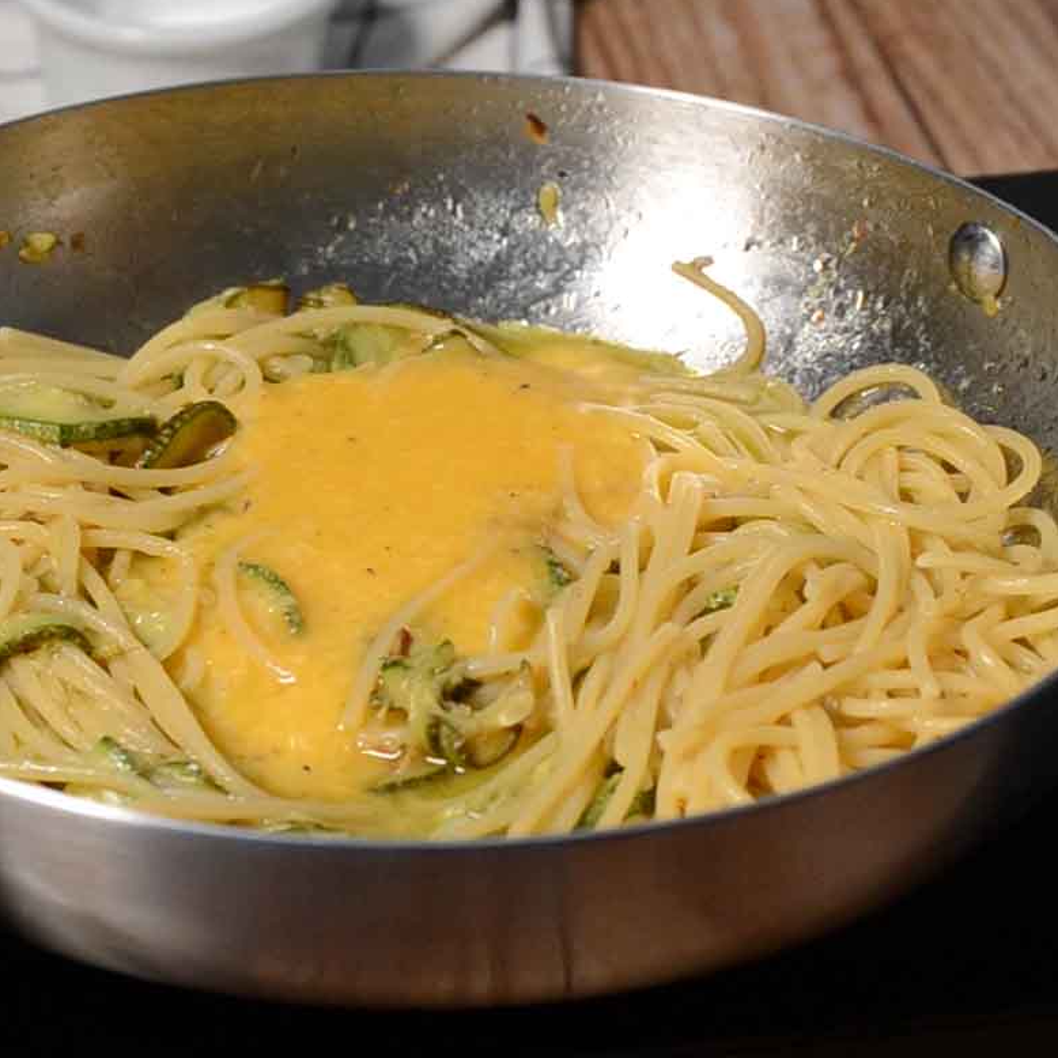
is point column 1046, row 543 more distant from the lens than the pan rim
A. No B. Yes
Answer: B
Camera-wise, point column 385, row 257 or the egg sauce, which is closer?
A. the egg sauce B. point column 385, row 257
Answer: A
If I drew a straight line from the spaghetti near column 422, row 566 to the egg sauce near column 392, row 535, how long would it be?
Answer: 11 millimeters
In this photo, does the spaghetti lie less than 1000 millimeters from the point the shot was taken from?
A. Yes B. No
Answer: A
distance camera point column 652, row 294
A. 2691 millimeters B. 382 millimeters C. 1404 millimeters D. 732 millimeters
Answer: D
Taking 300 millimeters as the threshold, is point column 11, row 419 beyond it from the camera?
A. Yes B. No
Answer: A
